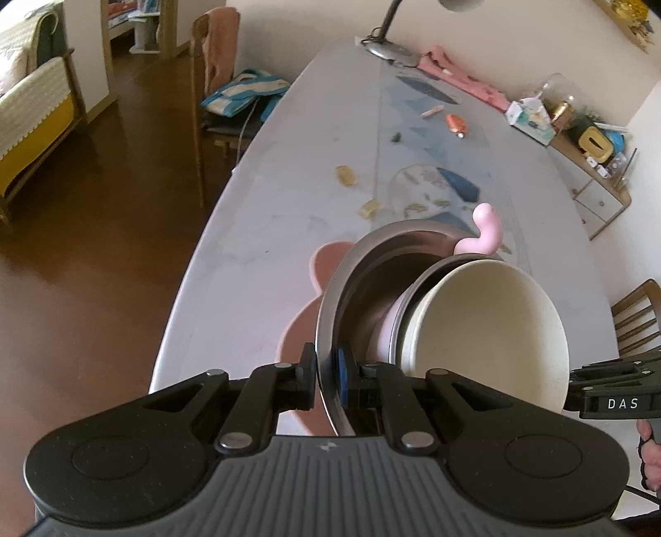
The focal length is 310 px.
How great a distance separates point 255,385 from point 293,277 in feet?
0.831

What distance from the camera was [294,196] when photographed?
39.8 cm

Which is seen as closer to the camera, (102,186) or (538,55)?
(538,55)

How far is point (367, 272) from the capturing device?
0.173m

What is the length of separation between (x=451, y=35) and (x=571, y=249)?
932 millimetres

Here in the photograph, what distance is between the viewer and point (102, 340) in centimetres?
88.6

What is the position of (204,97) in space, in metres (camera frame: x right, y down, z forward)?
(-0.434, -0.631, 0.906)

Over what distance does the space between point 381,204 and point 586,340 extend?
455mm

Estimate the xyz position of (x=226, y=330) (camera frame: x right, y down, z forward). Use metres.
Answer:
(-0.099, 0.054, 0.291)

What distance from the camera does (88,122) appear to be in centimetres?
134.7

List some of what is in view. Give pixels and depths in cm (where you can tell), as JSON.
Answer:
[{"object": "long grey table", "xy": [289, 186], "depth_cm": 40.5}, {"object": "tissue box", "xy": [531, 118], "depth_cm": 74.6}, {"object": "curled handle", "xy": [483, 231]}, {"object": "pink plate", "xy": [302, 331]}, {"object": "cream bowl", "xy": [488, 326], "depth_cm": 16.1}, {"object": "chair", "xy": [199, 48], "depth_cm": 69.5}]

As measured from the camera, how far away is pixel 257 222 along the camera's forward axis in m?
0.364

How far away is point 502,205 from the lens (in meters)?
0.524

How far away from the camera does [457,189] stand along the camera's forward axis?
19.86 inches

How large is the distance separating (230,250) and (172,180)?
1.241 metres

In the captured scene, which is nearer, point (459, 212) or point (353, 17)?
point (459, 212)

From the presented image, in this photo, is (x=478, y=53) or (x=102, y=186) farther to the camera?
(x=102, y=186)

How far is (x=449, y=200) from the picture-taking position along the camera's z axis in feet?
1.575
